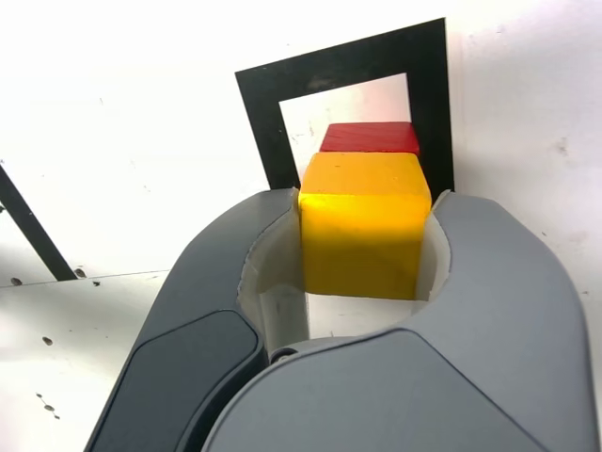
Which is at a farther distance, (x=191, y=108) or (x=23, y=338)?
(x=23, y=338)

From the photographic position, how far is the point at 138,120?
7.92 inches

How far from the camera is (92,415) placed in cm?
38.1

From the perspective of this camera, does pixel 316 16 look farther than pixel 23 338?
No

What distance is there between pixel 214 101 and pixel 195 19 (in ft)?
0.123

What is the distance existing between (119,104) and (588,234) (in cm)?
26.0

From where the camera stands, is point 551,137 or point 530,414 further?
point 551,137

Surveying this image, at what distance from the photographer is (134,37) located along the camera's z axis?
0.179 m

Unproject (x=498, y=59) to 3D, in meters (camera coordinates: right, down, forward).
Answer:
(0.087, -0.073, 0.158)

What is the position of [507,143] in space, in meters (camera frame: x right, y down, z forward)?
(0.101, -0.040, 0.175)

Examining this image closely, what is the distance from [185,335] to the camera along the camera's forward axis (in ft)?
0.236

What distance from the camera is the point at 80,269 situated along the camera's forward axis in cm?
27.0

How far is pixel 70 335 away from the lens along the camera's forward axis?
0.315m

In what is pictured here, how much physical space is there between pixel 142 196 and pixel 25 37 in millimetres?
98

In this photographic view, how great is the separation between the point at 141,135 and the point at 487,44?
0.586 ft

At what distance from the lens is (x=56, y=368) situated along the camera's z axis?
346mm

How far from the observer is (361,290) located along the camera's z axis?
0.119m

